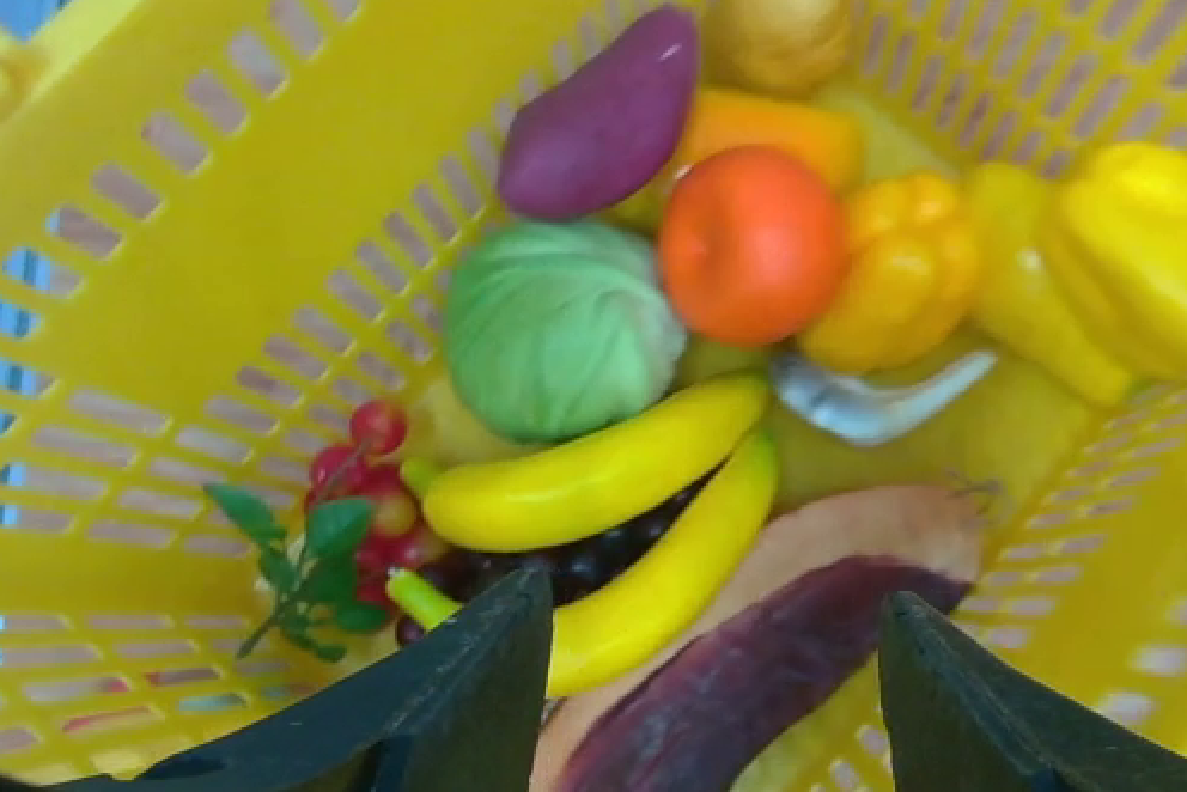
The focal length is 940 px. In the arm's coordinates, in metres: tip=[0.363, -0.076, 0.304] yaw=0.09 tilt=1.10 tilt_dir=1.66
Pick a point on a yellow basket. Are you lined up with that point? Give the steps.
Yellow basket: at (209, 190)
Going straight down, the gripper lands at: (721, 664)
Error right in the picture ≈ -0.155 m
Error up in the picture ≈ 0.129 m
Picture right, in the arm's axes = (cos(yaw), sin(yaw)) = (cos(0.09), sin(0.09)) = (0.996, 0.090)
Picture up, in the arm's axes = (-sin(yaw), cos(yaw)) = (-0.090, 0.996)
Move = error right × picture right + error up × picture up = -0.155 × (0.996, 0.090) + 0.129 × (-0.090, 0.996) = (-0.166, 0.115) m
Goal = tip + move = (0.363, -0.076) + (-0.166, 0.115) = (0.197, 0.039) m
Length of the move = √((-0.166)² + 0.115²) = 0.202 m
Lined up (within 0.02 m)? 0.202 ≥ 0.02, so no
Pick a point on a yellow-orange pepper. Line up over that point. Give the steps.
Yellow-orange pepper: at (910, 283)
Going straight down, the gripper lands at: (721, 664)
Error right in the picture ≈ 0.070 m
Error up in the picture ≈ 0.144 m
Picture right, in the arm's axes = (cos(yaw), sin(yaw)) = (cos(0.09), sin(0.09)) = (0.996, 0.090)
Picture up, in the arm's axes = (-sin(yaw), cos(yaw)) = (-0.090, 0.996)
Move = error right × picture right + error up × picture up = 0.070 × (0.996, 0.090) + 0.144 × (-0.090, 0.996) = (0.057, 0.150) m
Goal = tip + move = (0.363, -0.076) + (0.057, 0.150) = (0.420, 0.074) m
Length of the move = √(0.057² + 0.150²) = 0.160 m
Lined up to begin with (within 0.02 m)? 0.160 ≥ 0.02, so no
